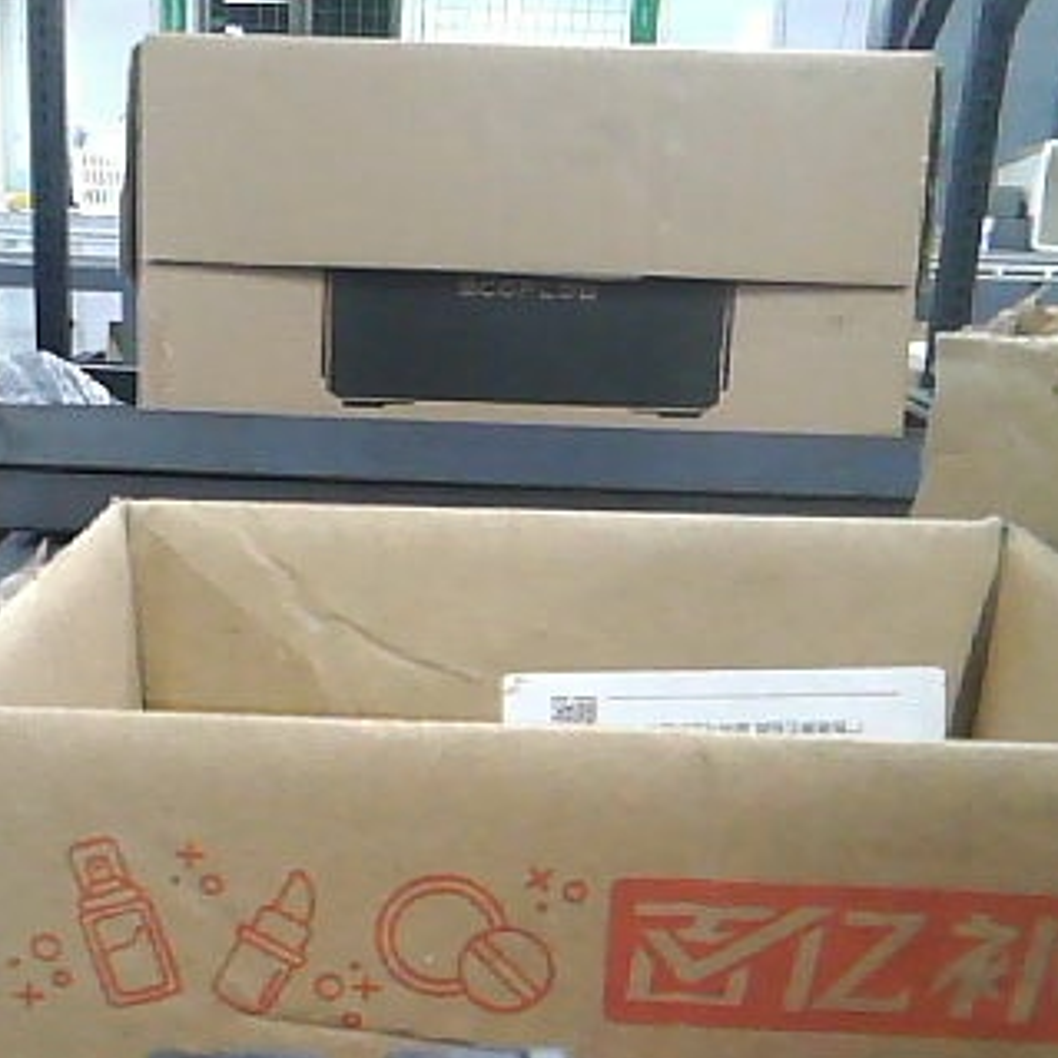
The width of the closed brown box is 19.4 centimeters.
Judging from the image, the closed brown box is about 44.2 centimeters long.
